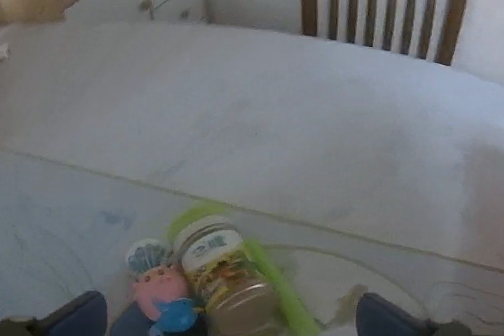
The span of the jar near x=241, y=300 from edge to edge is four centimetres.
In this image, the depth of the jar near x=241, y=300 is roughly twenty-three centimetres.
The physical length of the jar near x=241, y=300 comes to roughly eight centimetres.
